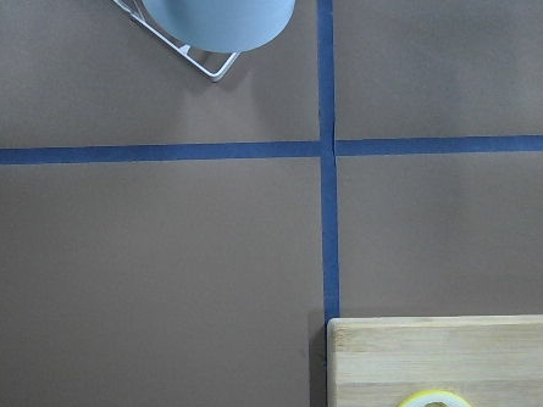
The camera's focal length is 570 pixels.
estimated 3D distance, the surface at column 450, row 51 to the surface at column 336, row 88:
0.076 m
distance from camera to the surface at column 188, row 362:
0.352 m
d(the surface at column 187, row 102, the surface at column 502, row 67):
0.199 m
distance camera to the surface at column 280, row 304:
0.357 m
